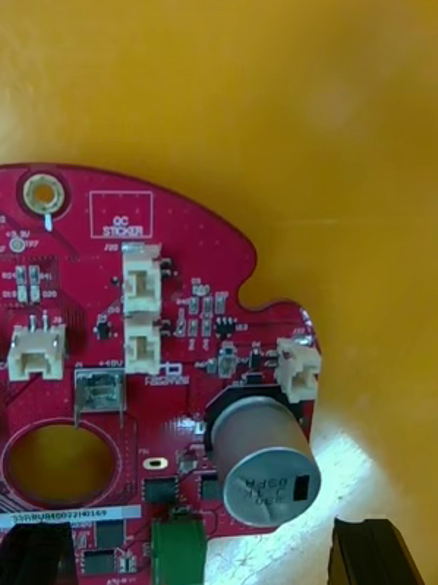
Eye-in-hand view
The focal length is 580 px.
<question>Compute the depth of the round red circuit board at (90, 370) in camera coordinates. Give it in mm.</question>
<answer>96 millimetres.</answer>
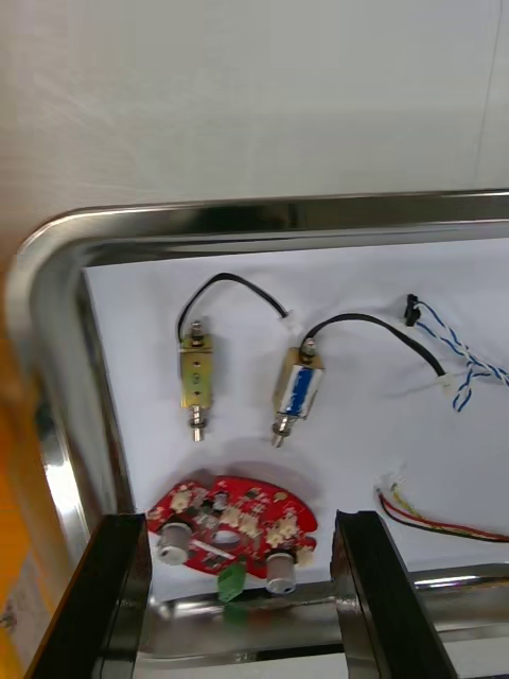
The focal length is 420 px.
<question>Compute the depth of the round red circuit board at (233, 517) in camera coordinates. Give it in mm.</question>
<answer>211 millimetres.</answer>
